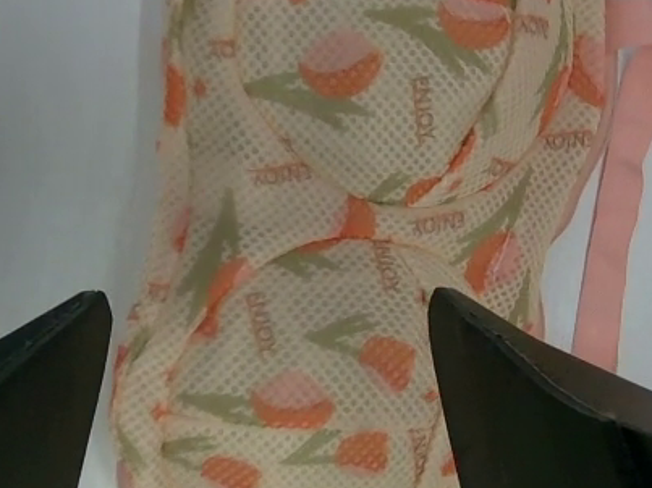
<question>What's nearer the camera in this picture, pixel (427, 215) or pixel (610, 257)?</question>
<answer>pixel (427, 215)</answer>
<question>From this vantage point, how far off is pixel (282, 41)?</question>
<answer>approximately 8.4 inches</answer>
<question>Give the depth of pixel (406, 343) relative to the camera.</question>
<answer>approximately 9.3 inches</answer>
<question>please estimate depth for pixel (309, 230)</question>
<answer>approximately 9.0 inches</answer>
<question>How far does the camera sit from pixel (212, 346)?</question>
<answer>approximately 8.7 inches</answer>
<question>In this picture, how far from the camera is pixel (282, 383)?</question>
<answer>approximately 8.7 inches</answer>
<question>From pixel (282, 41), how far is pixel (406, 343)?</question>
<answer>approximately 4.6 inches</answer>
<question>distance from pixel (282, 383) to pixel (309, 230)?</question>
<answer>approximately 2.2 inches</answer>
